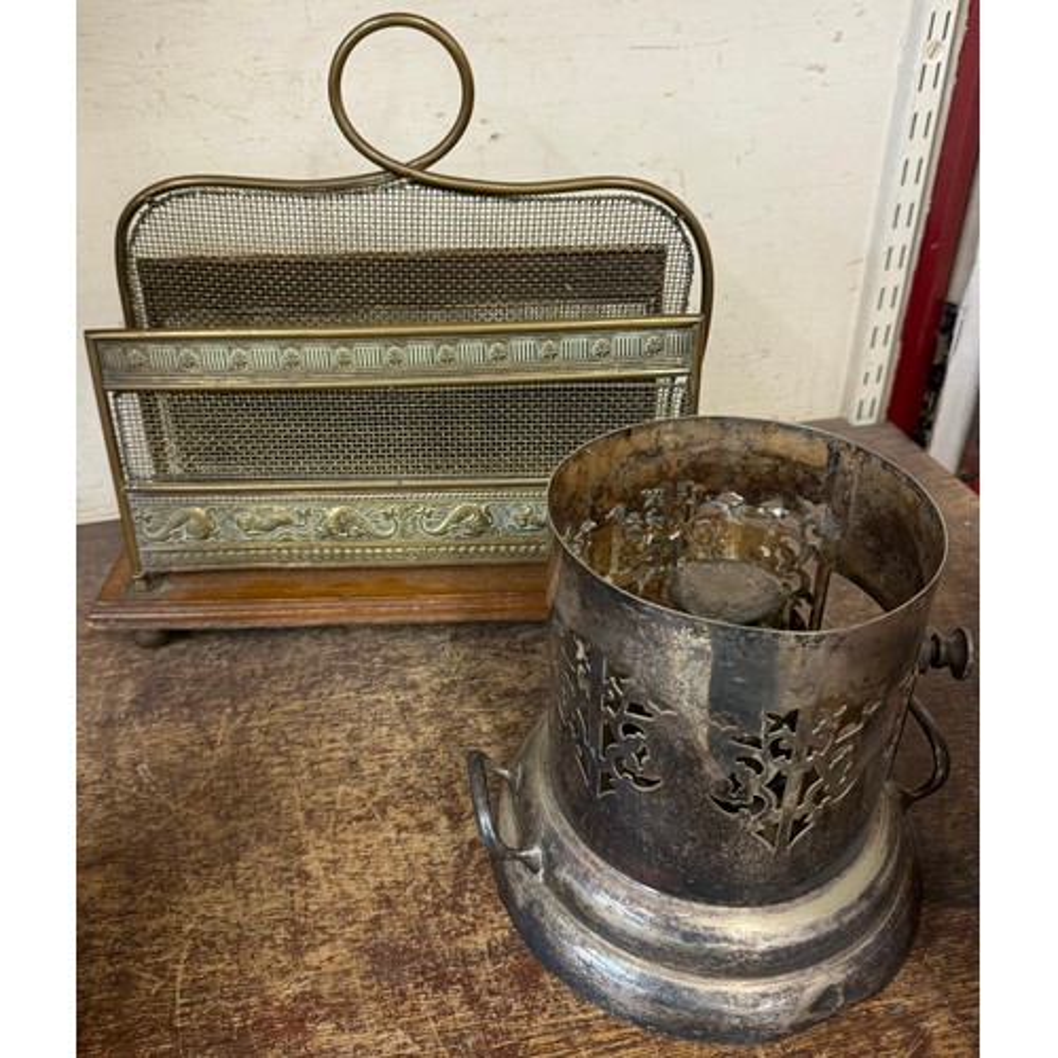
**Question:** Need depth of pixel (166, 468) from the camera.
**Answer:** About 64.0 centimetres.

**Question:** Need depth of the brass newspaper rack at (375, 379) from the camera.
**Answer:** About 61.2 centimetres.

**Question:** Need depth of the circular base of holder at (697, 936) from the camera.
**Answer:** About 49.2 centimetres.

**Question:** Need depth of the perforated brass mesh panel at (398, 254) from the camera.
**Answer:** About 64.7 centimetres.

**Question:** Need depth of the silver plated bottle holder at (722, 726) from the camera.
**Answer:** About 46.2 centimetres.

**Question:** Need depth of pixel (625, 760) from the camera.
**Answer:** About 48.4 centimetres.

